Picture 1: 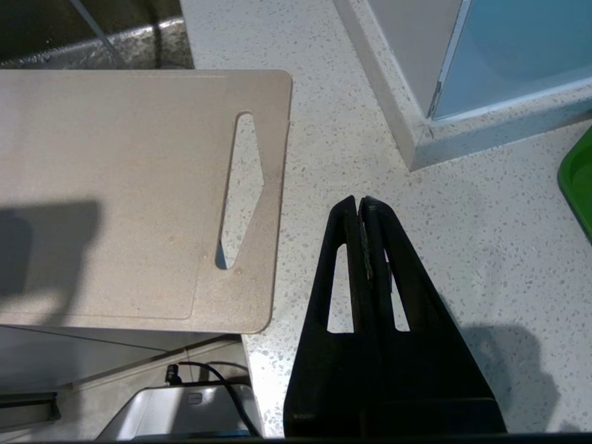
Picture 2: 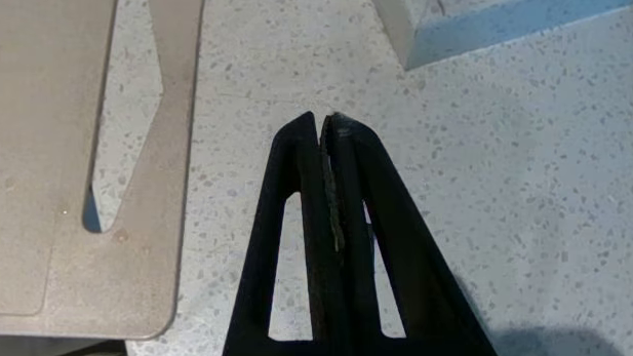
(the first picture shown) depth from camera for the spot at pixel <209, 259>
It's about 0.357 m away.
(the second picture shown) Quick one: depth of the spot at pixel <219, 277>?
It's roughly 0.336 m from the lens.
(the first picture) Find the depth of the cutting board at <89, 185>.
Looks like 0.396 m.
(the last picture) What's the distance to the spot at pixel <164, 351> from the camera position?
Close to 0.324 m.
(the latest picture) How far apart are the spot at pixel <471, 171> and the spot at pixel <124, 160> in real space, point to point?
It comes to 0.187 m.
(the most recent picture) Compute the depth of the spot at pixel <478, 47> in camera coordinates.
0.381 m.
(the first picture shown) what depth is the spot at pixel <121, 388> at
Roughly 1.110 m.
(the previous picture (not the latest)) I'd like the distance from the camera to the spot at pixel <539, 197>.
0.346 m or so.
